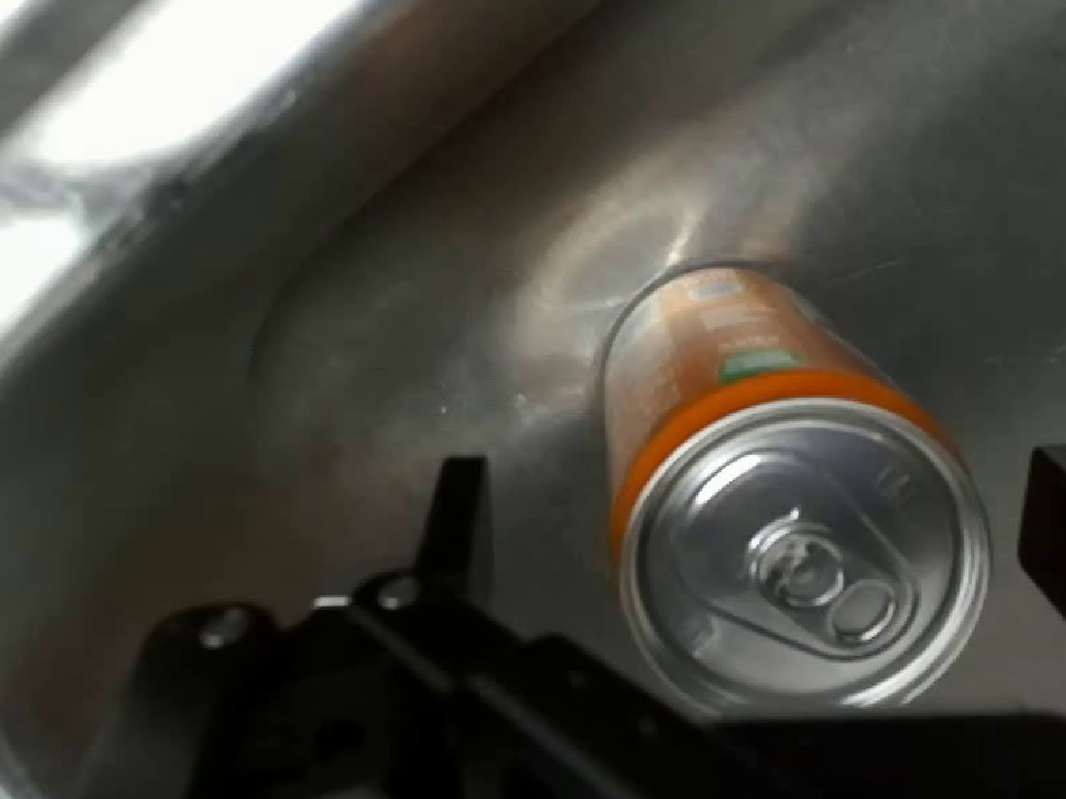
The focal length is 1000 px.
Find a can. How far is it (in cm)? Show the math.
Location: (800, 531)
Edges: (612, 495), (969, 477)
Size in the image = √((969 − 612)² + (495 − 477)²) = 357 px
True size ≈ 5.3 cm
Depth = focal length × true size ÷ size in the image = 1000 × 5.3 ÷ 357 = 14.8 cm
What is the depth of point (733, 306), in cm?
19.7
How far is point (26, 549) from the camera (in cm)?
12.9
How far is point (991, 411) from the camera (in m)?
0.251
